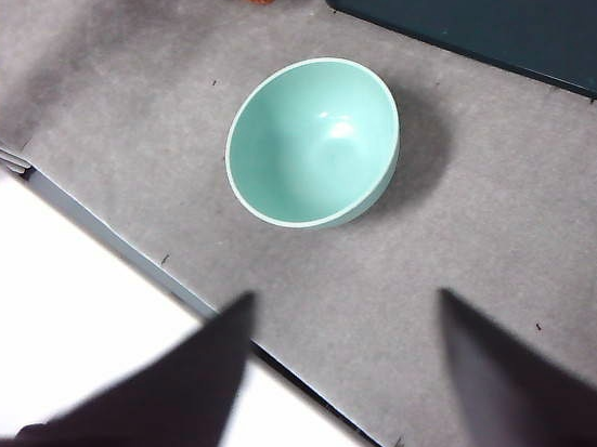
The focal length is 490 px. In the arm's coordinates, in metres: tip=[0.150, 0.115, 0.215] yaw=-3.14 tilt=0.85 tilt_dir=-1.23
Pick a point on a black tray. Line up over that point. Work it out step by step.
Black tray: at (575, 10)
Where the gripper would land: (461, 365)
Error right in the picture ≈ 0.100 m
Error up in the picture ≈ 0.230 m
Picture right, in the arm's axes = (cos(yaw), sin(yaw)) = (cos(-3.14), sin(-3.14)) = (-1.000, -0.002)
Picture up, in the arm's axes = (-sin(yaw), cos(yaw)) = (0.002, -1.000)
Move = error right × picture right + error up × picture up = 0.100 × (-1.000, -0.002) + 0.230 × (0.002, -1.000) = (-0.100, -0.230) m
New position = tip + move = (0.150, 0.115) + (-0.100, -0.230) = (0.050, -0.115) m
Length of the move = √((-0.100)² + (-0.230)²) = 0.251 m
Lined up before moving (within 0.02 m)? 0.251 ≥ 0.02, so no
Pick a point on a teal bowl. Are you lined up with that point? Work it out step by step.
Teal bowl: at (312, 150)
Where the gripper would land: (461, 365)
Error right in the picture ≈ -0.094 m
Error up in the picture ≈ 0.151 m
Picture right, in the arm's axes = (cos(yaw), sin(yaw)) = (cos(-3.14), sin(-3.14)) = (-1.000, -0.002)
Picture up, in the arm's axes = (-sin(yaw), cos(yaw)) = (0.002, -1.000)
Move = error right × picture right + error up × picture up = -0.094 × (-1.000, -0.002) + 0.151 × (0.002, -1.000) = (0.094, -0.151) m
New position = tip + move = (0.150, 0.115) + (0.094, -0.151) = (0.244, -0.036) m
Length of the move = √(0.094² + (-0.151)²) = 0.178 m
Lined up (within 0.02 m)? 0.178 ≥ 0.02, so no
